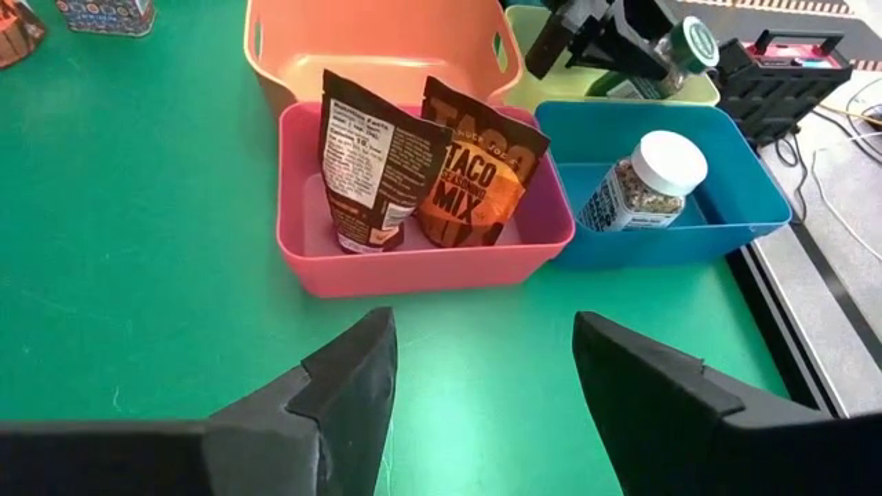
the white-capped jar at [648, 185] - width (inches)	2
